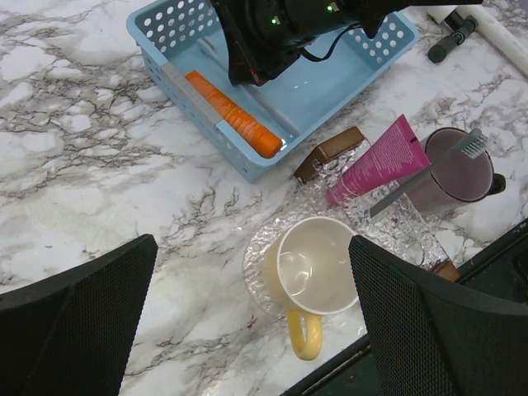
L/R offset from the gripper to the yellow mug at x=307, y=270 (centimeters; use signs: + is right) = 5.3
the tray at x=166, y=28 distance from fingertips (centimeters) = 33.0
the orange tube at x=256, y=134 offset from the fingertips along pointing direction (centimeters) = 21.9
fingertip approach offset of the toothbrush at x=473, y=144 (centimeters) = 10.2
distance, fingertips to the pink toothpaste at x=397, y=156 (centimeters) = 17.9
